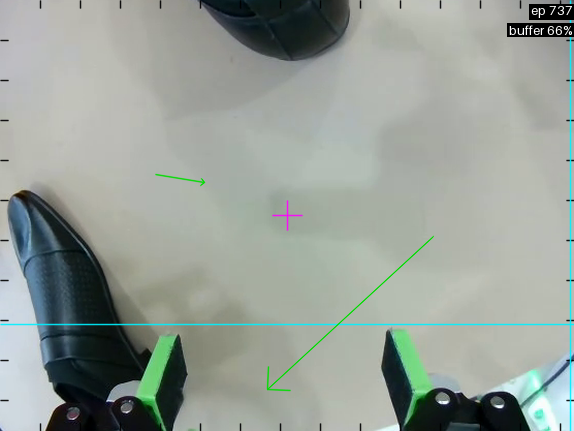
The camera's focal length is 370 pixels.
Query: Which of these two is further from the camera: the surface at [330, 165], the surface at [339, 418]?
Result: the surface at [339, 418]
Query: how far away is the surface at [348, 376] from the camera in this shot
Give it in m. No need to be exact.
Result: 0.30 m
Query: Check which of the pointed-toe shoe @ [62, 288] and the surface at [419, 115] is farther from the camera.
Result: the pointed-toe shoe @ [62, 288]
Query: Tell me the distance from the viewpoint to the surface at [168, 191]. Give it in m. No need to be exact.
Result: 0.28 m
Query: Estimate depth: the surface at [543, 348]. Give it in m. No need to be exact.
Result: 0.25 m
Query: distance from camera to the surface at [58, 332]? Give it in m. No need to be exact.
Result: 0.26 m
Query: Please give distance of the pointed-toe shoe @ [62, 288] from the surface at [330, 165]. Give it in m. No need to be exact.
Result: 0.24 m
